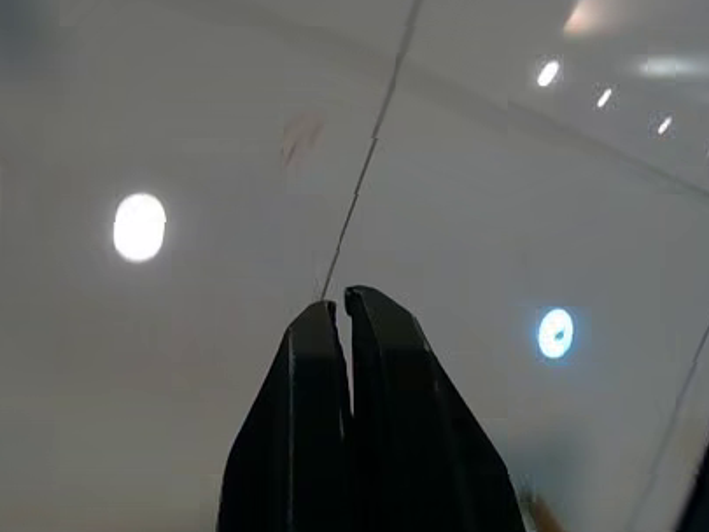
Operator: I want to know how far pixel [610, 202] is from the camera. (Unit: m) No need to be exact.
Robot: Pixel [610, 202] sits 0.96 m from the camera.
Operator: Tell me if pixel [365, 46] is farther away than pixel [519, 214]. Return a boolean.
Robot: false
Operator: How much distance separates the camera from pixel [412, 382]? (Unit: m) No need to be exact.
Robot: The range from the camera to pixel [412, 382] is 0.08 m.
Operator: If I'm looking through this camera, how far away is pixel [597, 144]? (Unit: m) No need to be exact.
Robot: The camera sees pixel [597, 144] at a depth of 0.93 m.
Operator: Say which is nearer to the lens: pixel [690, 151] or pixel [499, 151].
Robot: Weighing pixel [690, 151] against pixel [499, 151] for camera distance, the nearer is pixel [499, 151].
